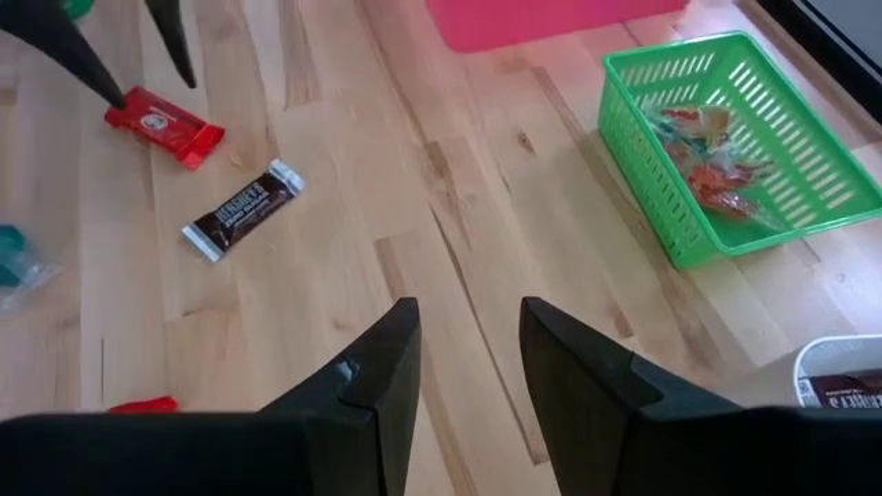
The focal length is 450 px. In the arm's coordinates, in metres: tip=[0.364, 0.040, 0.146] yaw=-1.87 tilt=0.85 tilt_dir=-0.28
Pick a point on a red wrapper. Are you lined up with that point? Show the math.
Red wrapper: pixel (160, 121)
Spot straight below the gripper: (463, 411)
Offset right in the picture ≈ -0.210 m
Offset up in the picture ≈ 0.190 m
Picture right, in the arm's axes = (cos(yaw), sin(yaw)) = (cos(-1.87), sin(-1.87)) = (-0.295, -0.956)
Picture up, in the arm's axes = (-sin(yaw), cos(yaw)) = (0.956, -0.295)
Move = offset right × picture right + offset up × picture up = -0.210 × (-0.295, -0.956) + 0.190 × (0.956, -0.295) = (0.244, 0.145) m
New position = tip + move = (0.364, 0.040) + (0.244, 0.145) = (0.608, 0.185) m
Length of the move = √(0.244² + 0.145²) = 0.284 m
Lined up (within 0.02 m)? 0.284 ≥ 0.02, so no
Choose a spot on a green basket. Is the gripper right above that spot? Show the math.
Green basket: pixel (819, 194)
Spot straight below the gripper: (463, 411)
Offset right in the picture ≈ 0.225 m
Offset up in the picture ≈ 0.124 m
Picture right, in the arm's axes = (cos(yaw), sin(yaw)) = (cos(-1.87), sin(-1.87)) = (-0.295, -0.956)
Picture up, in the arm's axes = (-sin(yaw), cos(yaw)) = (0.956, -0.295)
Move = offset right × picture right + offset up × picture up = 0.225 × (-0.295, -0.956) + 0.124 × (0.956, -0.295) = (0.052, -0.252) m
New position = tip + move = (0.364, 0.040) + (0.052, -0.252) = (0.416, -0.212) m
Length of the move = √(0.052² + (-0.252)²) = 0.257 m
Lined up (within 0.02 m)? 0.257 ≥ 0.02, so no
